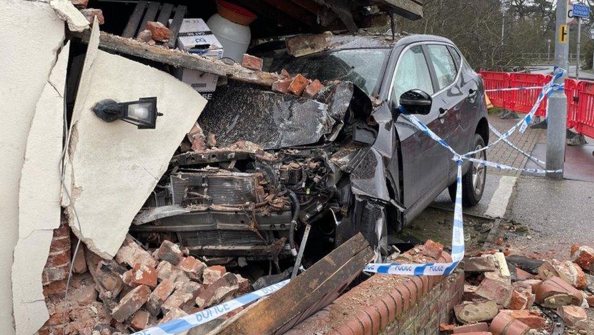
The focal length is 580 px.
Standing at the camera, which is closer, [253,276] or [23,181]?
[23,181]

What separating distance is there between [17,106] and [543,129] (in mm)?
12413

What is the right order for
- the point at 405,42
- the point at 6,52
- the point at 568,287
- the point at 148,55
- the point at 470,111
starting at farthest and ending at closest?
the point at 470,111, the point at 405,42, the point at 568,287, the point at 148,55, the point at 6,52

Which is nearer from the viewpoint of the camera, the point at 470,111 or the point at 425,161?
the point at 425,161

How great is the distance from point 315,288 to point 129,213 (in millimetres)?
1235

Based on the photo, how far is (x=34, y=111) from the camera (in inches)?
117

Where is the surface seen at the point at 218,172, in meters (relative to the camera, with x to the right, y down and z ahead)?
(-0.49, 0.03, 3.61)

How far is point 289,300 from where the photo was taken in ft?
9.13

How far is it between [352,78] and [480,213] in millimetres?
2892

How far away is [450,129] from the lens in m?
5.59

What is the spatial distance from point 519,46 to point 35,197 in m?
20.3

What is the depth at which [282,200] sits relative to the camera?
138 inches

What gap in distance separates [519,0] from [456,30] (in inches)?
725

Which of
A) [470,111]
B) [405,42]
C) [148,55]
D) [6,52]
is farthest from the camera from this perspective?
[470,111]

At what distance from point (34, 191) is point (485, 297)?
3.03 m

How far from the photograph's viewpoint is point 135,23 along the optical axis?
15.7ft

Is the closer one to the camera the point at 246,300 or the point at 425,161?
the point at 246,300

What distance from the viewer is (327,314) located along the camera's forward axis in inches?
122

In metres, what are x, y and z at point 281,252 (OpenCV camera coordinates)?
(-0.10, 0.53, 3.60)

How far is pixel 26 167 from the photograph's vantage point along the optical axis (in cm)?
294

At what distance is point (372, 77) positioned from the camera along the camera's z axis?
4787 mm

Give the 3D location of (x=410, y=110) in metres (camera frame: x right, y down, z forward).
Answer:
(0.87, -0.44, 4.46)

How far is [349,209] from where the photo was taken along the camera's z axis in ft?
11.9
